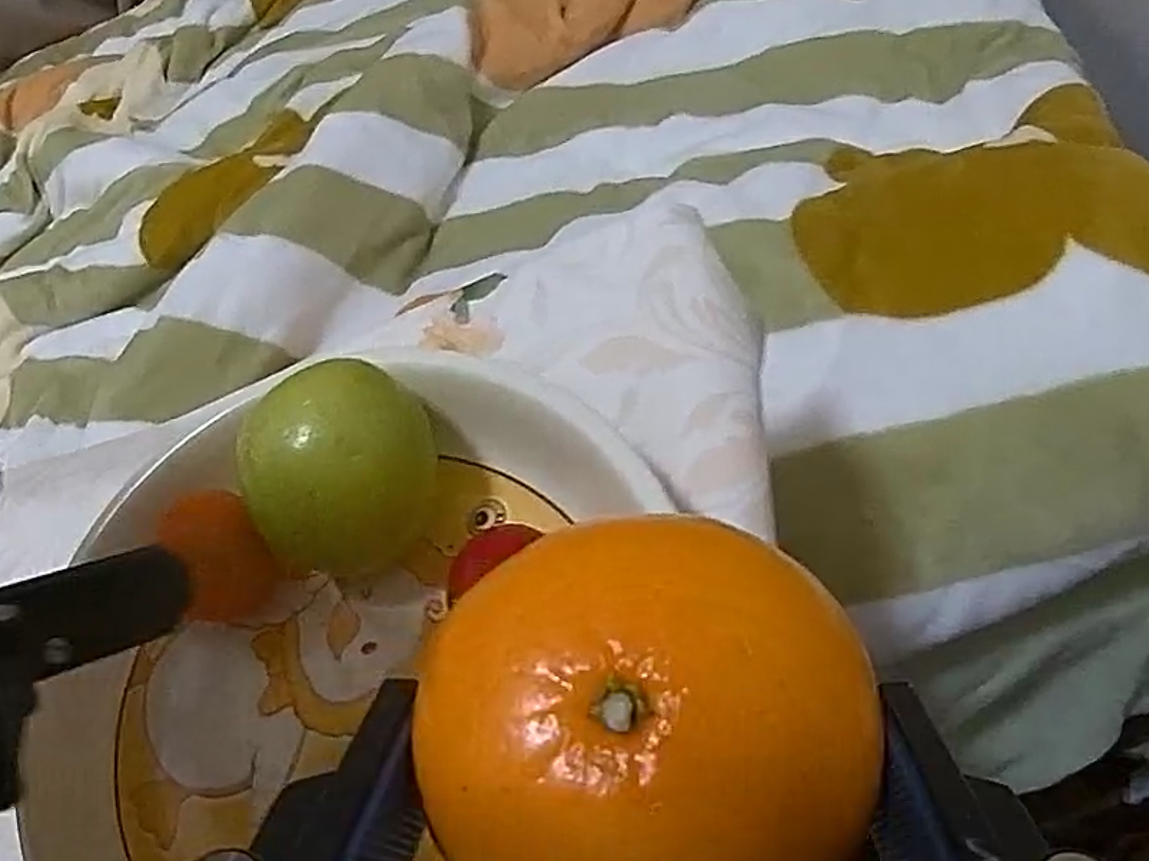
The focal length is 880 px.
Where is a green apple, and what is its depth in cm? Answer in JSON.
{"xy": [334, 455], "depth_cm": 20.6}
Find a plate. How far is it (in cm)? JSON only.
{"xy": [158, 753], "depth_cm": 22.2}
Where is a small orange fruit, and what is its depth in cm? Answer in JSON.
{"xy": [643, 740], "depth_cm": 8.8}
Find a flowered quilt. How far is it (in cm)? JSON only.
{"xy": [1025, 359], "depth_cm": 35.8}
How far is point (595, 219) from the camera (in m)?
0.527
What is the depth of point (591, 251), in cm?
28.4
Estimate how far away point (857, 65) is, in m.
0.593
